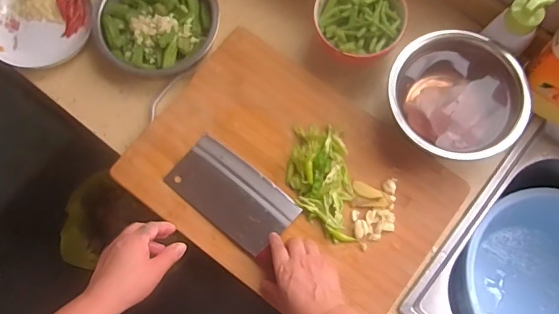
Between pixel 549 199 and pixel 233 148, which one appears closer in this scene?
pixel 233 148

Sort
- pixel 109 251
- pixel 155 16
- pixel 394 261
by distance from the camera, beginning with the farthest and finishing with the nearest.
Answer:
1. pixel 155 16
2. pixel 394 261
3. pixel 109 251

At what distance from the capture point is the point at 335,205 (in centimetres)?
63.2

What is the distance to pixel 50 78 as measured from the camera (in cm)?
73.3

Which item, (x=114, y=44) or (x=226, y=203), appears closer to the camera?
(x=226, y=203)

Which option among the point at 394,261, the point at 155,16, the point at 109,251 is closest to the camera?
the point at 109,251

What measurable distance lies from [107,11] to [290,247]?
47.7 cm

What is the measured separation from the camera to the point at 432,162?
658 mm

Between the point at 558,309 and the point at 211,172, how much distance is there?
24.88 inches

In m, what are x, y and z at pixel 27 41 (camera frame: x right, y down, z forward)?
(-0.419, -0.191, 0.766)

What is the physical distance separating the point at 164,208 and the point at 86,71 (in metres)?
0.268

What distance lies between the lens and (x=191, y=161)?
669 millimetres

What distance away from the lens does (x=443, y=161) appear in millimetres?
663

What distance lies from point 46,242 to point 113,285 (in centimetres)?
126.5

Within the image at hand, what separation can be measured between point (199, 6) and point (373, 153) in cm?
36.7

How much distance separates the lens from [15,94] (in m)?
1.186

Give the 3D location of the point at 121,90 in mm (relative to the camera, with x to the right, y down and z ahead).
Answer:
(-255, -105, 734)

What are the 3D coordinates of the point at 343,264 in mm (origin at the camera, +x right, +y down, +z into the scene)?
(91, 154, 624)

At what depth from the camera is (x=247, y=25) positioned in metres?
0.771

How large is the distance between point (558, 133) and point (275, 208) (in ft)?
1.473

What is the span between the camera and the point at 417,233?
24.90 inches

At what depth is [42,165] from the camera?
56.84 inches
